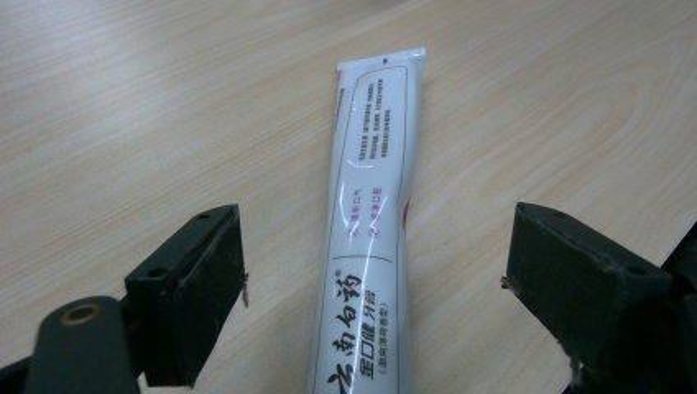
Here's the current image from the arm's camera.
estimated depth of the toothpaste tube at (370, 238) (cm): 11.1
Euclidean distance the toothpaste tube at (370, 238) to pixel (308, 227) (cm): 4.0
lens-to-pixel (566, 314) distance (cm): 7.4
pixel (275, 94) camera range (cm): 18.5
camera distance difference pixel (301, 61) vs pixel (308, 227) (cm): 5.7
